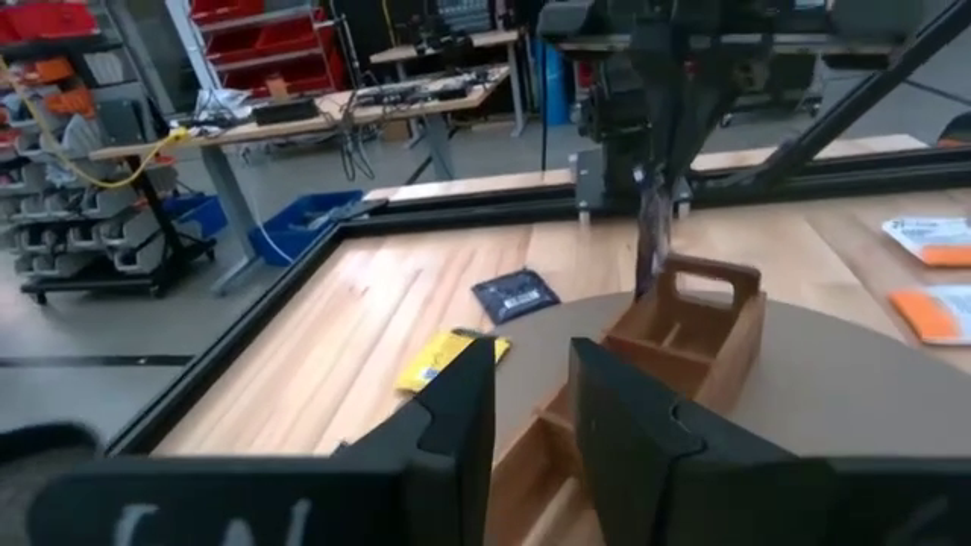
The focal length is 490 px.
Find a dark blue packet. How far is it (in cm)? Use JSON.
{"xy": [513, 294], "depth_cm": 44.9}
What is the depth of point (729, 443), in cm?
6.2
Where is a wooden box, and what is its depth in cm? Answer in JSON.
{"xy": [686, 335], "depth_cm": 35.2}
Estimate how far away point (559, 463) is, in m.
0.27
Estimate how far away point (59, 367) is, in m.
2.16
